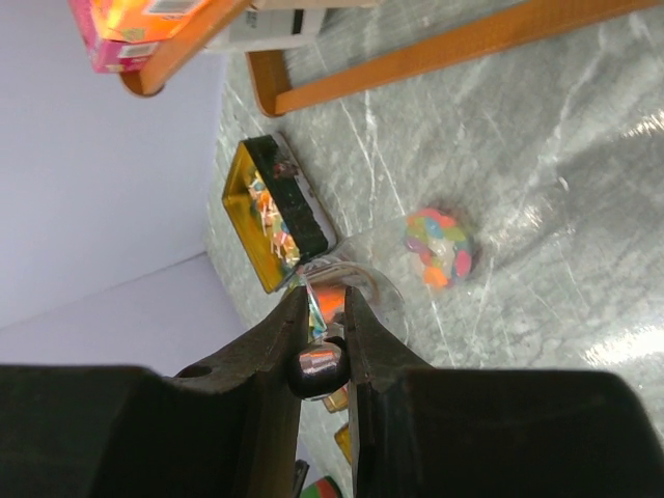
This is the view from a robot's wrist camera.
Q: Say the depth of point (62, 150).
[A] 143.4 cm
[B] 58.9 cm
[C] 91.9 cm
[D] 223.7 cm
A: B
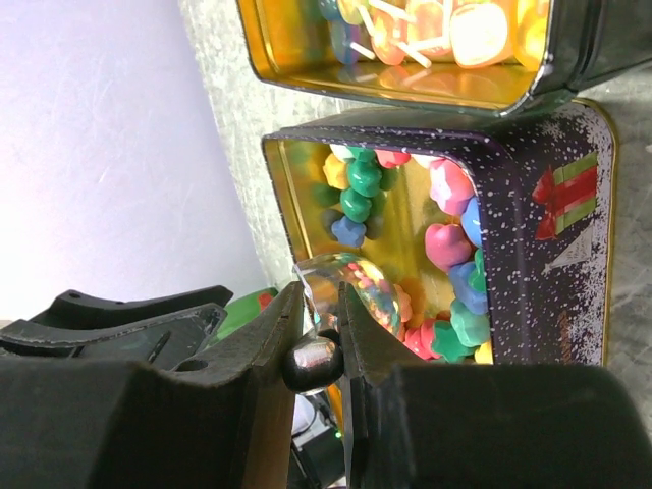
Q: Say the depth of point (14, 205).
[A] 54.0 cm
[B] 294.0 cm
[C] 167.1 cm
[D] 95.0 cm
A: A
